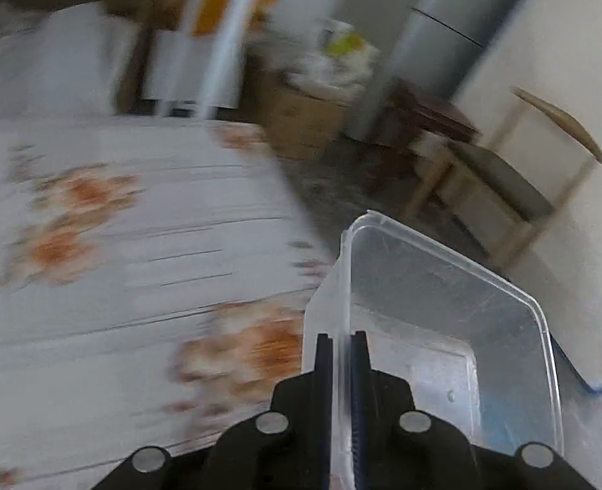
Estimate the camera's range to the point at column 380, row 290. About 0.20m
Estimate the camera's range to the point at column 249, row 68. About 1.51m
Estimate the camera's range to the point at column 61, row 441. About 0.18m
